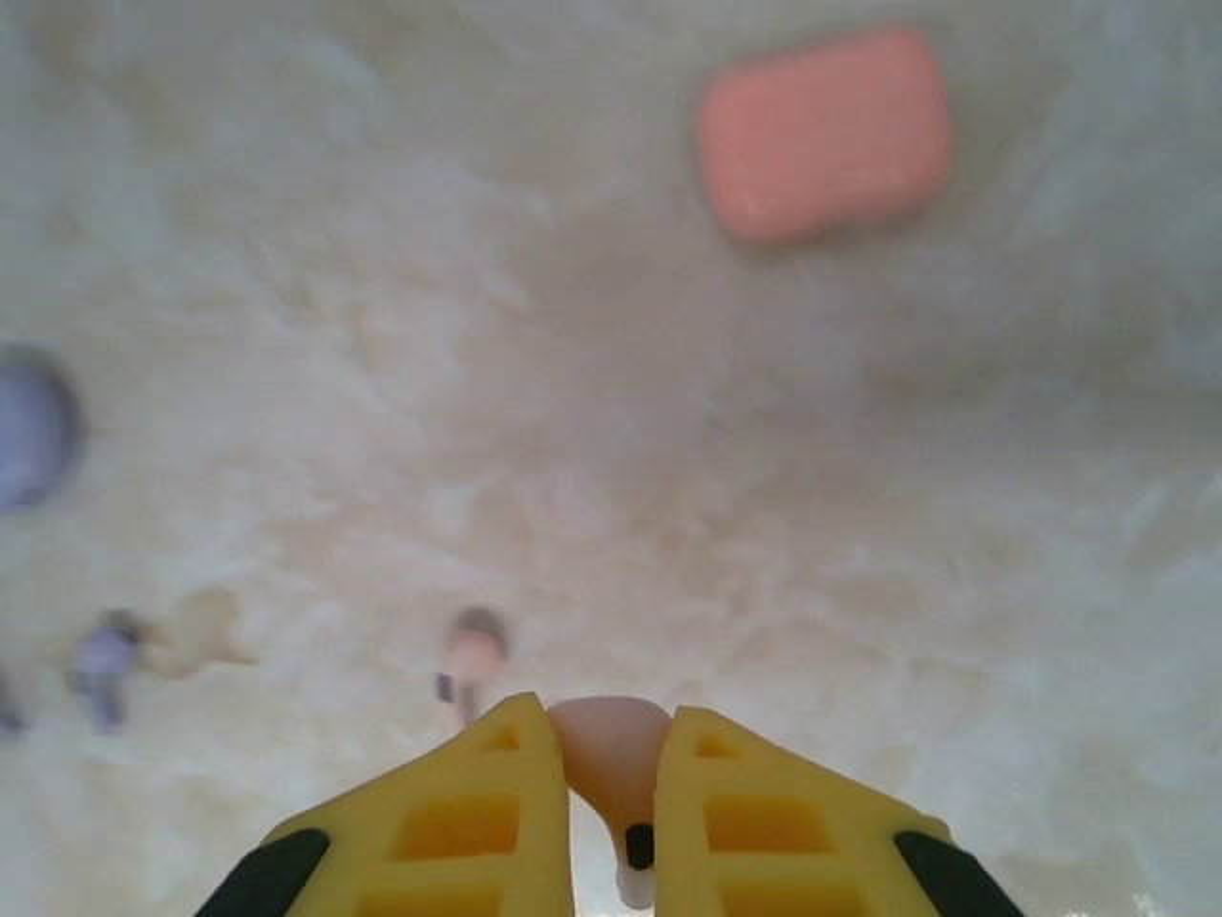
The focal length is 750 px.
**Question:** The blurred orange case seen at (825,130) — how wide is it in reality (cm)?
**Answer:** 5.8 centimetres.

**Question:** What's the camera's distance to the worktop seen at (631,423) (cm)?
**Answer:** 20.6 centimetres.

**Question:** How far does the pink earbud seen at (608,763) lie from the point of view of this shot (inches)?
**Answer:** 3.2 inches.

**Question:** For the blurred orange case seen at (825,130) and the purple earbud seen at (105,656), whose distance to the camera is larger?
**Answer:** The purple earbud.

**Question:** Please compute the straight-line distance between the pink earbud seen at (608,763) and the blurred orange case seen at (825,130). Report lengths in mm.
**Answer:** 156 millimetres.

